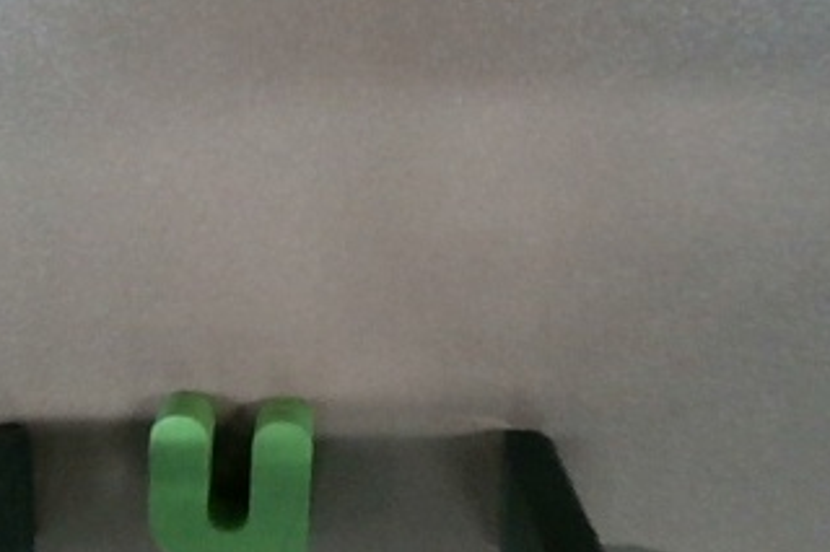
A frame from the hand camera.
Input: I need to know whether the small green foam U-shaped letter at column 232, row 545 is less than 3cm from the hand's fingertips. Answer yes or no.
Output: yes
